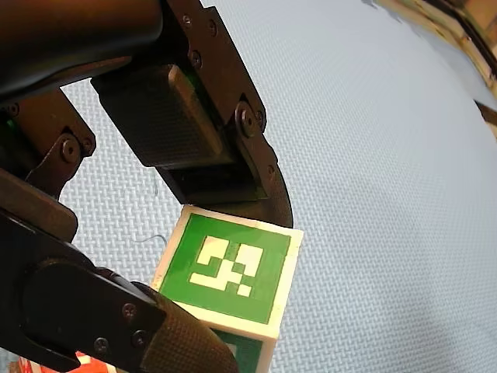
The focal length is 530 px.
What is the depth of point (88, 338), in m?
0.09
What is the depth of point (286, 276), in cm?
12.6
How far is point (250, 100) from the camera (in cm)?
12.8
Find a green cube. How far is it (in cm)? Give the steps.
Location: (227, 267)
Edge pixels: (156, 273), (284, 305)
Apparent span = √((284 − 156)² + (305 − 273)²) = 132 px
Physical span ≈ 3.2 cm
Depth = focal length × physical span ÷ apparent span = 530 × 3.2 ÷ 132 = 12.8 cm
